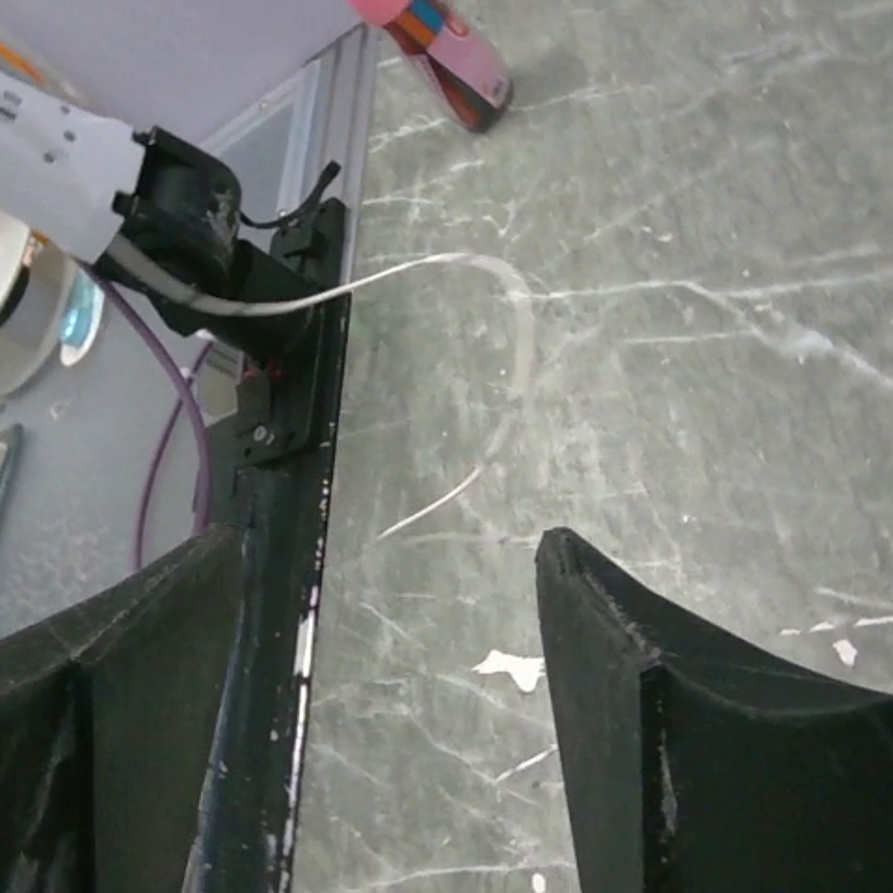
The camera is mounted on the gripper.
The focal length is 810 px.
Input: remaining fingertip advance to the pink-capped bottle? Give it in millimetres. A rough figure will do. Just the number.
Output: 396
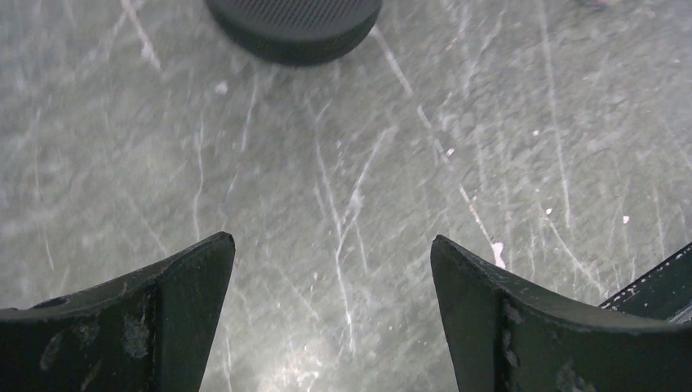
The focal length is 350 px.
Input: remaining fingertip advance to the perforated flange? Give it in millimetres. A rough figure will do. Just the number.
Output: 232
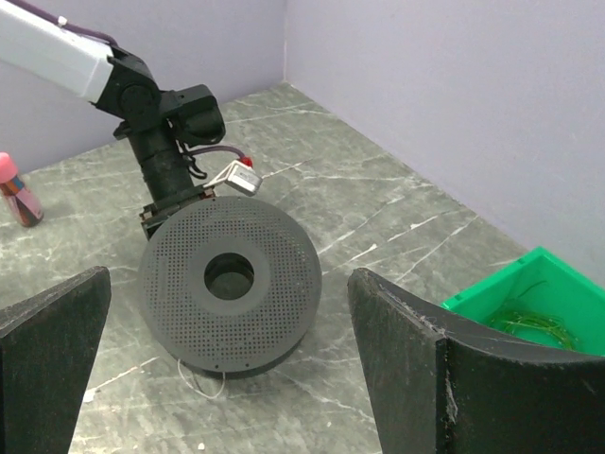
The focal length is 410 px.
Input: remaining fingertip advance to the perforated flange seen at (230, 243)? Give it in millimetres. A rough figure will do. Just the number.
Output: 186
